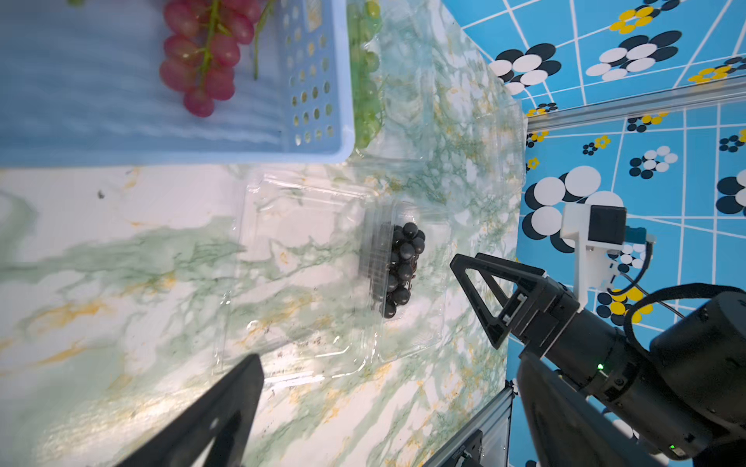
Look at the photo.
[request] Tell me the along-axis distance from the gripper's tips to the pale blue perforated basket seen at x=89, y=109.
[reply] 4.2 in.
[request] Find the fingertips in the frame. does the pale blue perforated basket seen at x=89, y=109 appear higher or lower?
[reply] Higher.
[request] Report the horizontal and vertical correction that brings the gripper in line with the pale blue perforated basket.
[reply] 7.0 in left; 2.8 in up.
